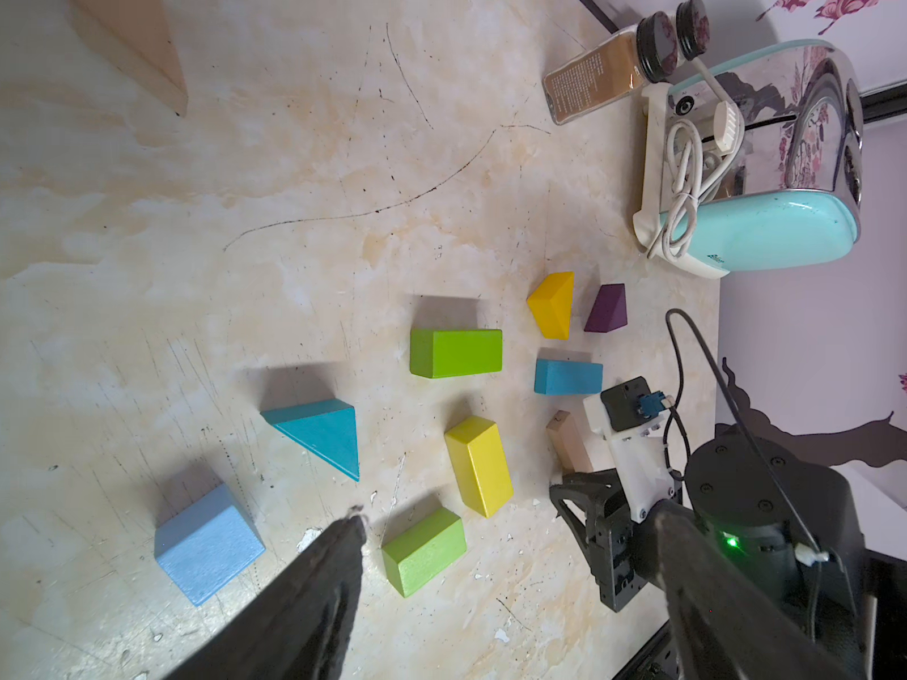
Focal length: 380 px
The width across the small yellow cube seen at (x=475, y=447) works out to 3.9 cm.
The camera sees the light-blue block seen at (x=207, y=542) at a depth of 16.5 cm.
